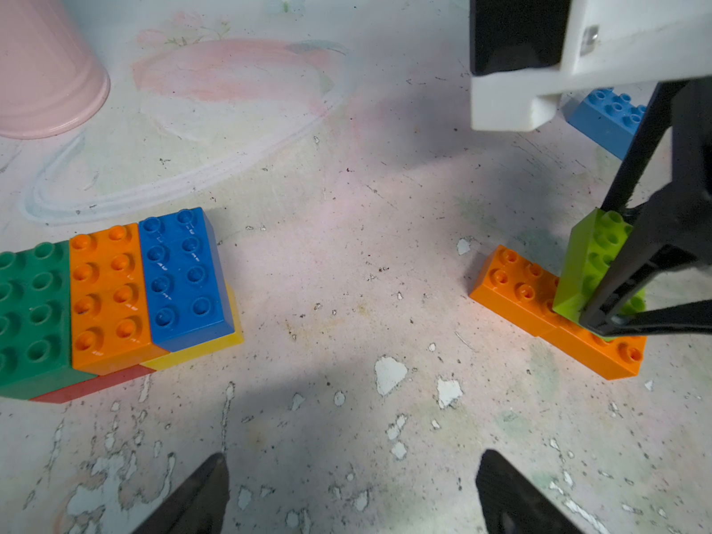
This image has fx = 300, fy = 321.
If the arm on the image's right takes whichever of the two is further right, which does it take, the blue brick at pixel column 186, row 290 or the green brick at pixel column 599, row 234?
A) the blue brick B) the green brick
B
Turning the photo upside down by spinning it 180 degrees, on which side would the green brick at pixel column 599, row 234 appear, right or left?
A) left B) right
A
If the image were displayed upside down on a monitor, which of the green brick at pixel column 599, row 234 or the pink cup would a viewer see further down the screen?
A) the pink cup B) the green brick
A
To push the blue brick at pixel column 186, row 290 away from the pink cup, which side of the blue brick at pixel column 186, row 290 does my hand go on, left or right, from the camera's view?
A) right B) left
B
Turn the image upside down: which of the block at pixel column 112, row 338 or the pink cup would now appear higher?
A) the pink cup B) the block
B
